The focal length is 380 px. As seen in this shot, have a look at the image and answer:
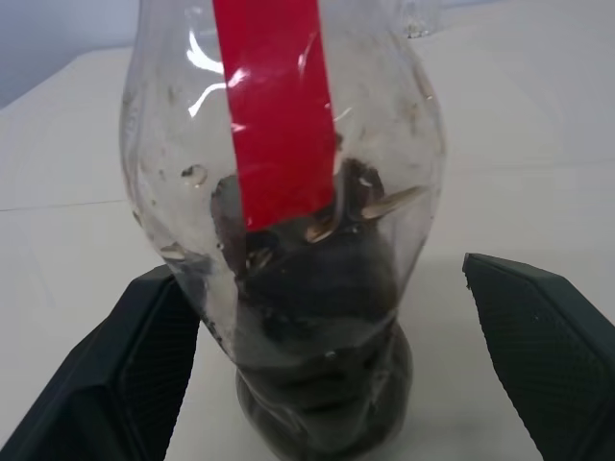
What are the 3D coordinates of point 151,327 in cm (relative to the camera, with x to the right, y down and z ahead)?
(-2.8, 1.7, 6.6)

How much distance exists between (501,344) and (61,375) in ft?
0.279

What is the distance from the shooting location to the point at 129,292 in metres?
0.073

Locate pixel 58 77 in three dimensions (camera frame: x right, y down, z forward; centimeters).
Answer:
(-34.0, -20.9, 50.4)

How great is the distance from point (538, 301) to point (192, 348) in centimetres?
7.0

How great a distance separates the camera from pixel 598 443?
0.060 meters

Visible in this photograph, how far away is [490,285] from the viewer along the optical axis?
0.090 m

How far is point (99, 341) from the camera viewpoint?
0.063m

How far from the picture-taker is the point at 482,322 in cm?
9.3

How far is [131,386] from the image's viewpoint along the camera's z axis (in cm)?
6.0

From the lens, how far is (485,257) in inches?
3.75

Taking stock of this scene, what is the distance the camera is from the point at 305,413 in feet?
0.254

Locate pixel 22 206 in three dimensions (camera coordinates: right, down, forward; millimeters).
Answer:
(-204, -18, 265)

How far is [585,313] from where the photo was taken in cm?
6.6
